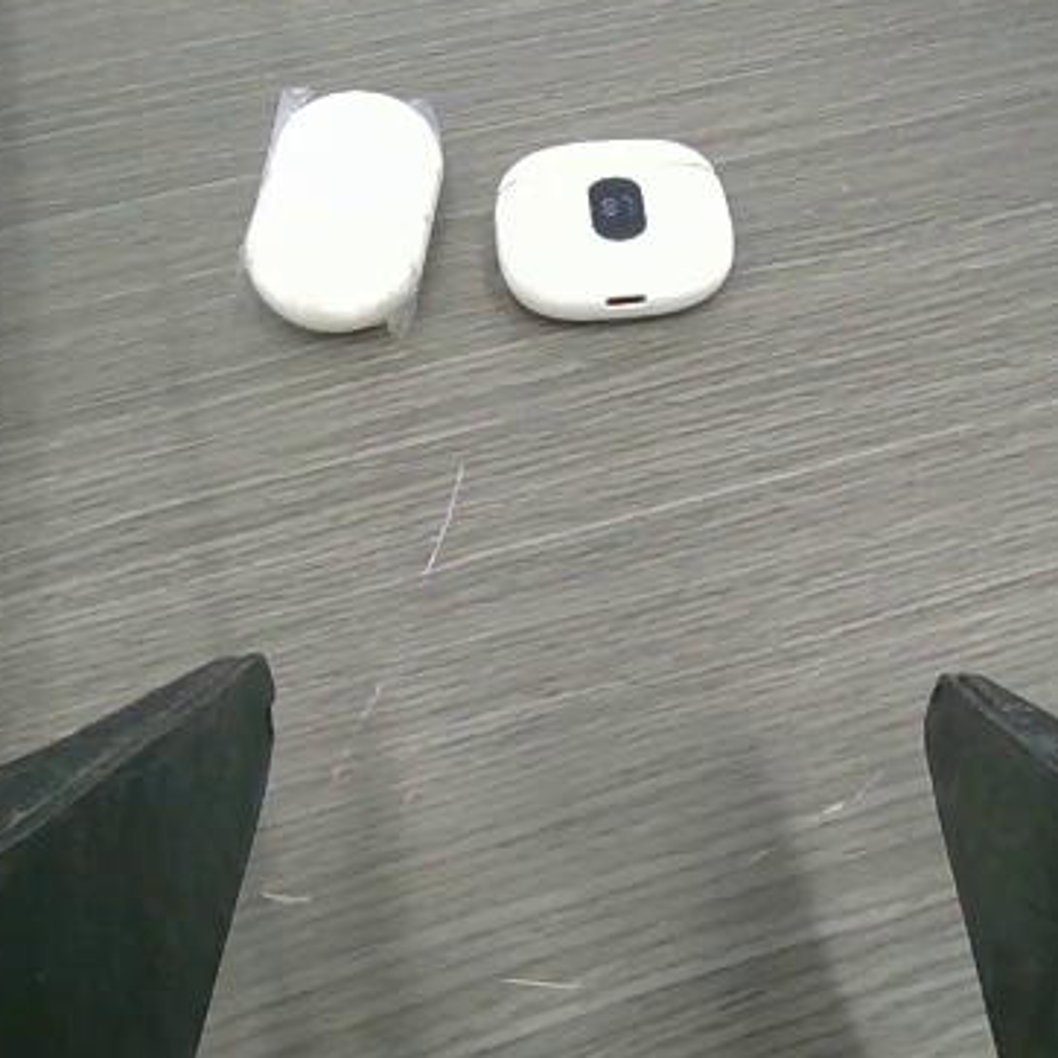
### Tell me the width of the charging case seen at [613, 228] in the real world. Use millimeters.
53 millimetres

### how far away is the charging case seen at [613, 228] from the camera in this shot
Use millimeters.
246 millimetres

